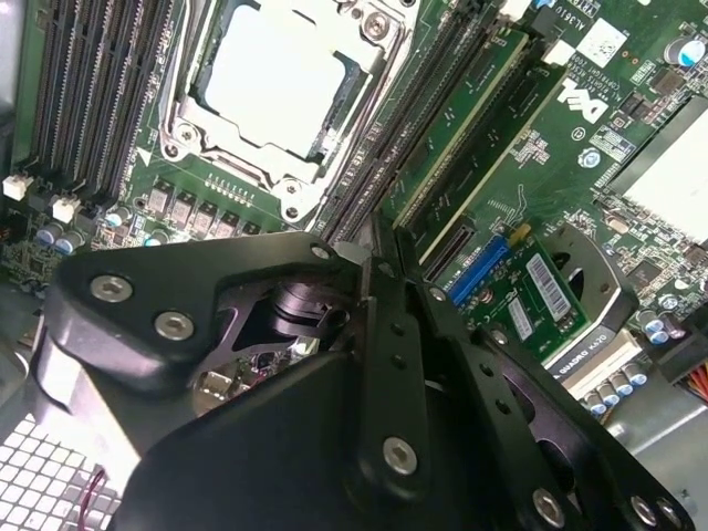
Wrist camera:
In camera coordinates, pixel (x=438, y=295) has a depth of 132 millimetres.
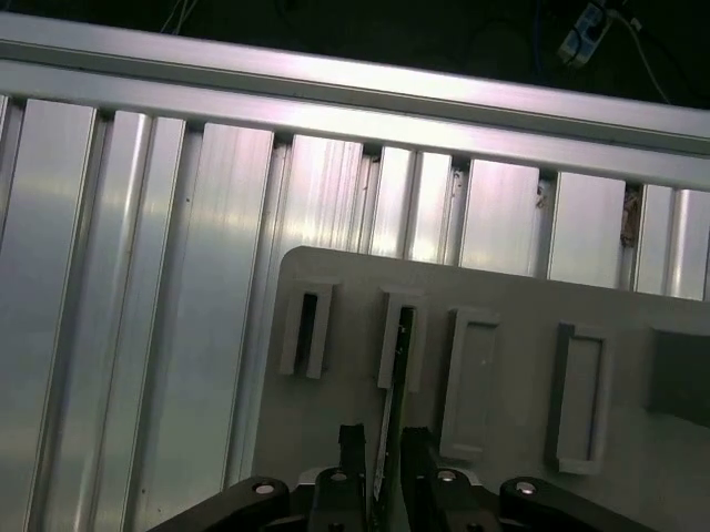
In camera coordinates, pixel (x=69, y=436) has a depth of 187 millimetres.
